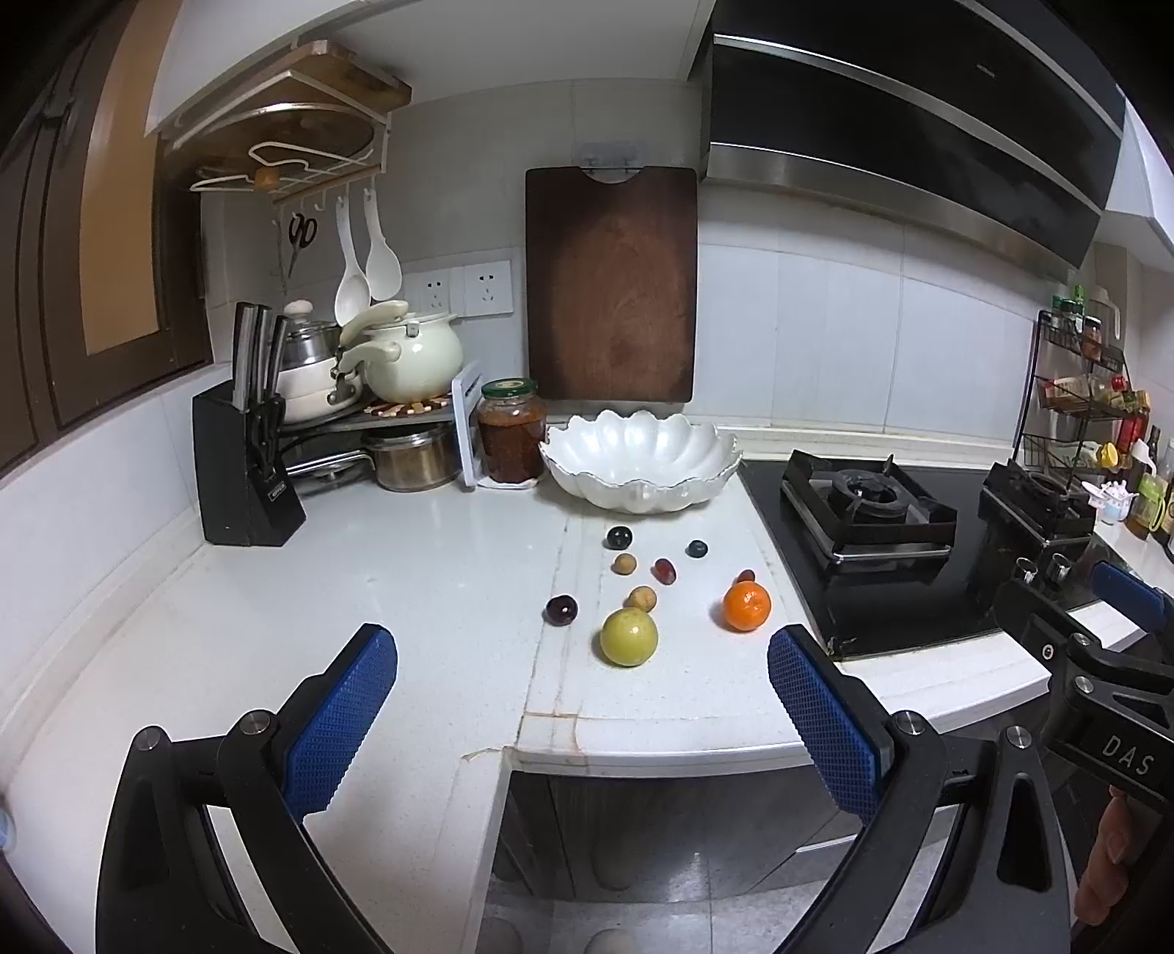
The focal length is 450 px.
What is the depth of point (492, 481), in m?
0.672
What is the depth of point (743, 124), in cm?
41.7
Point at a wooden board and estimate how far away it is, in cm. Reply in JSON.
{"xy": [609, 253], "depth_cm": 61.5}
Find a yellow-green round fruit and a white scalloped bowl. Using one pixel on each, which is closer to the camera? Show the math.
Yellow-green round fruit: at (629, 630), depth: about 34.3 cm
White scalloped bowl: at (629, 465), depth: about 69.6 cm
Compare the depths: 34.3 < 69.6
Answer: yellow-green round fruit
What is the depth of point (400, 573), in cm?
47.4
